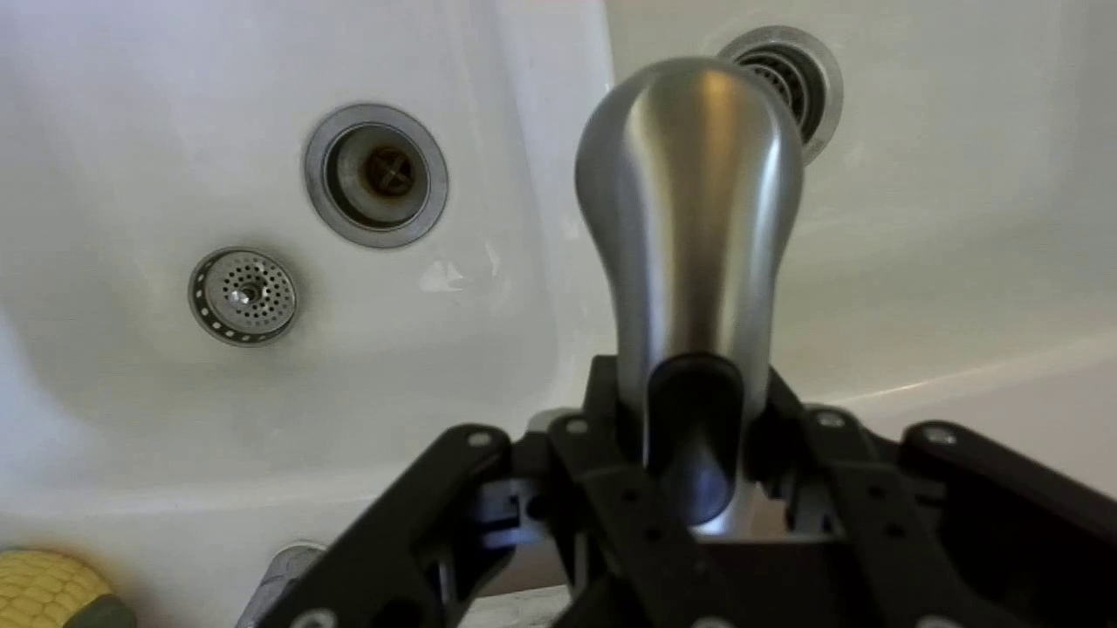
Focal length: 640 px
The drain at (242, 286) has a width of 3.4 in.
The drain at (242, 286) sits 20.6 in from the camera.
